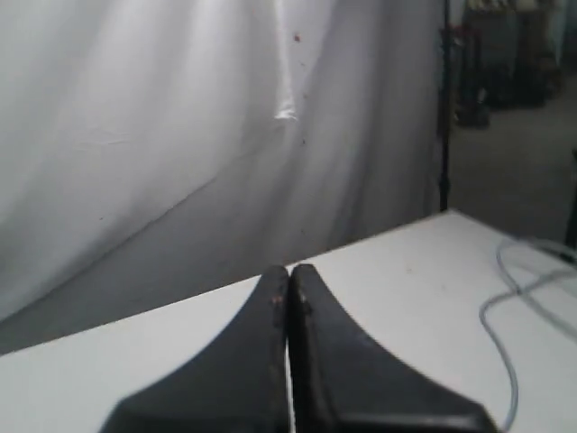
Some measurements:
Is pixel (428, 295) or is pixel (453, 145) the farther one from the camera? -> Pixel (453, 145)
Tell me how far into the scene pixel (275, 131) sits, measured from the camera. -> 42 inches
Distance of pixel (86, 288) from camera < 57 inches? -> Yep
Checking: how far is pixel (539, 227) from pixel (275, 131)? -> 69 inches
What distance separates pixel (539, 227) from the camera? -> 87 inches
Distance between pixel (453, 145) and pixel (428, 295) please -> 76 inches
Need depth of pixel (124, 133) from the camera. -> 34 inches
